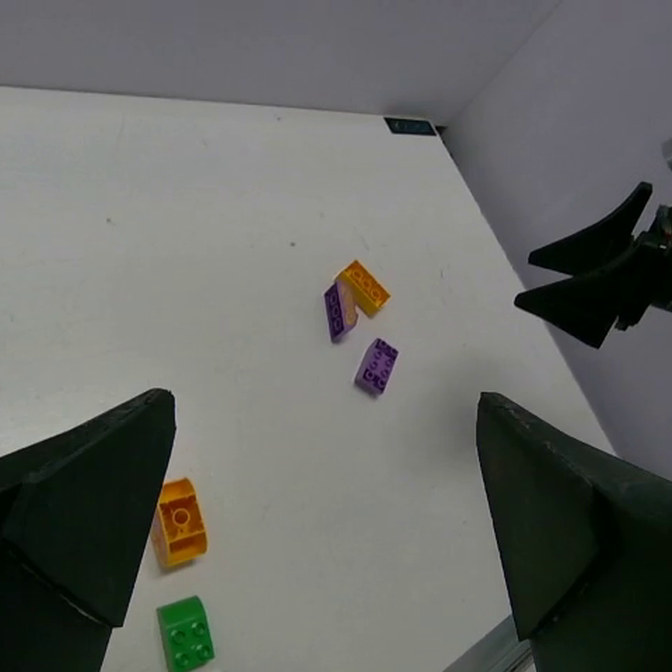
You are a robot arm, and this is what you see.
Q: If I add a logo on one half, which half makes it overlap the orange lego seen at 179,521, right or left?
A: left
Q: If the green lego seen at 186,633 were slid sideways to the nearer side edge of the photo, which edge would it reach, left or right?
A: left
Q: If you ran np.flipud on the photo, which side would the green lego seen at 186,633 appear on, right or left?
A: left
